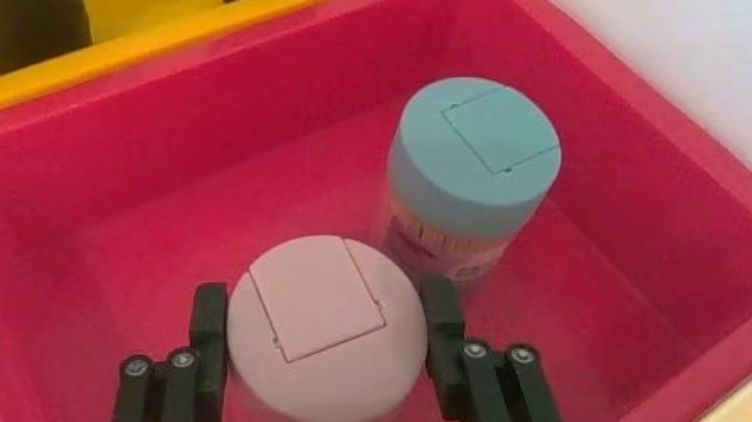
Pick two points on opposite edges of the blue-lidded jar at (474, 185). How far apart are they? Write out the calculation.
Actual size ~ 4.4 cm
Edges: (388, 157), (537, 206)
Size in the image = sqrt((537 - 388)**2 + (206 - 157)**2) = 157 px
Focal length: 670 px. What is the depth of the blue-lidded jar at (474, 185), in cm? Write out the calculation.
Depth = focal length * actual size / size in the image = 670 * 4.4 / 157 = 18.8 cm
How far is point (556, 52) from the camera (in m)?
0.252
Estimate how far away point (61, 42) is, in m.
0.274
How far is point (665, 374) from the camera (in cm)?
23.8
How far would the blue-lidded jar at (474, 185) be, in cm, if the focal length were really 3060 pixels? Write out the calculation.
Depth = focal length * actual size / size in the image = 3060 * 4.4 / 157 = 85.8 cm
